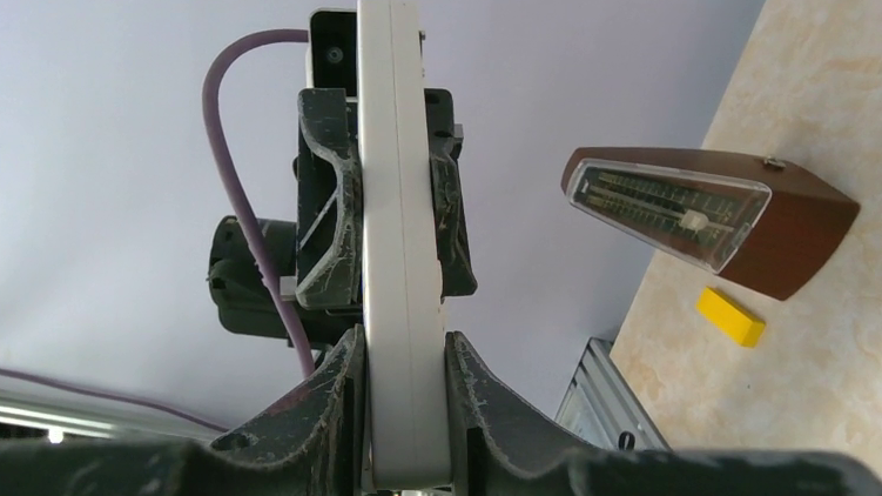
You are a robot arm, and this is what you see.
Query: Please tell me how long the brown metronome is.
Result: 7.6in
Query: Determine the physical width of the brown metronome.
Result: 3.8in
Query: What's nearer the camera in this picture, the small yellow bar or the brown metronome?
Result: the brown metronome
